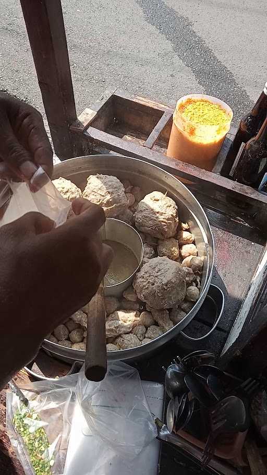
farther item, the black plastic utensil near (225, 423) vs the large metal pot near (184, 212): large metal pot
the spot at pixel (211, 322) z-depth (cm): 86.8
depth of the wooden stick near (96, 337) (cm): 63.4
more distant: the spot at pixel (180, 233) or the spot at pixel (36, 127): spot at pixel (180, 233)
the wooden stick near (96, 337) → the spot at pixel (180, 233) length (cm): 35.7
the plastic bag near (117, 409) distance from viewpoint (cm): 76.4
the black plastic utensil near (225, 423) to the plastic bag near (117, 409) dist (cm): 20.6
distance from camera to the spot at pixel (58, 294) (cm): 57.8
